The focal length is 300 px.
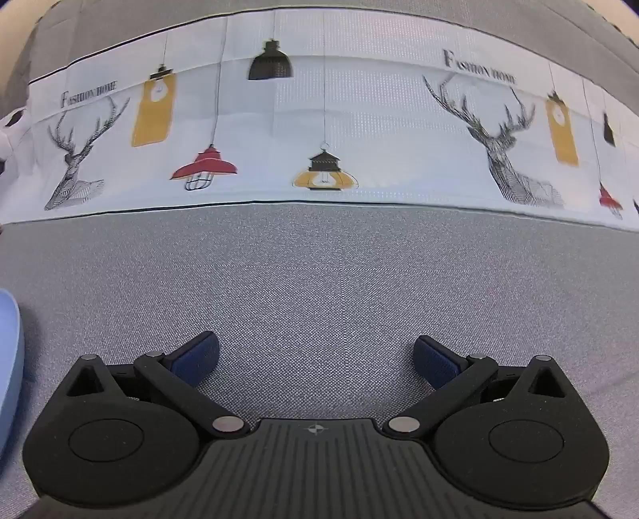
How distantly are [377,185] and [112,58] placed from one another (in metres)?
0.48

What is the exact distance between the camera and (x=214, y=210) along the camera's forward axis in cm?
27.6

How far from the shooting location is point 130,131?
13.58 inches

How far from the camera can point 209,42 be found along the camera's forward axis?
31.7 centimetres

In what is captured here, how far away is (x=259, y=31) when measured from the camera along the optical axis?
31.4cm

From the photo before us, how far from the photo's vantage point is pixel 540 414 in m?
0.05

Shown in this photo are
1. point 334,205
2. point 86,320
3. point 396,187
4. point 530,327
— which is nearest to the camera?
point 530,327

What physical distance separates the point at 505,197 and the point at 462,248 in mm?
135

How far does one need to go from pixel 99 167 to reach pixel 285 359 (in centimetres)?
42.2

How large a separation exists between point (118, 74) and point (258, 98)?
0.870 feet

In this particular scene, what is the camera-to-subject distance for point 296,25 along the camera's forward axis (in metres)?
0.31

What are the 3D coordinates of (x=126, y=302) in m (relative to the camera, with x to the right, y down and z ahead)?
(-0.137, 0.025, 0.182)

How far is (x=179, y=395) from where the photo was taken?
0.216 ft

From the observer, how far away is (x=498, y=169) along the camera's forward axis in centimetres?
31.5

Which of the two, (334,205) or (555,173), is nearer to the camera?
(334,205)

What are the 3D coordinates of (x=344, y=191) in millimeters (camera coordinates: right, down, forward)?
(27, -75, 287)

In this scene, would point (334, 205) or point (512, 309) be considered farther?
point (334, 205)

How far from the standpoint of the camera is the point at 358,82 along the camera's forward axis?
0.33 m

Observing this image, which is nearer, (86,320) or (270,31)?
(86,320)

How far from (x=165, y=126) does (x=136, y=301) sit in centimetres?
28.4

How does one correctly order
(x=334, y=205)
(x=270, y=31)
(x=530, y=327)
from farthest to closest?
1. (x=270, y=31)
2. (x=334, y=205)
3. (x=530, y=327)

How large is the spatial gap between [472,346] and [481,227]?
0.14m

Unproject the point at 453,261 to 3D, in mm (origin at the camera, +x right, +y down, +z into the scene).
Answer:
(98, -4, 198)
